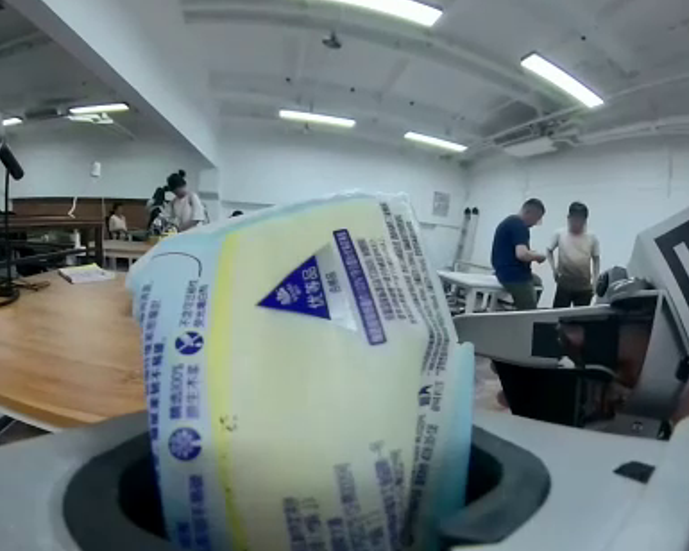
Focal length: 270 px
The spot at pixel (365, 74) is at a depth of 3.5 m.
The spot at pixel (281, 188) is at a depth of 5.1 m.
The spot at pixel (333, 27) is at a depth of 2.4 m.
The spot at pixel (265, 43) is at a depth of 2.8 m.
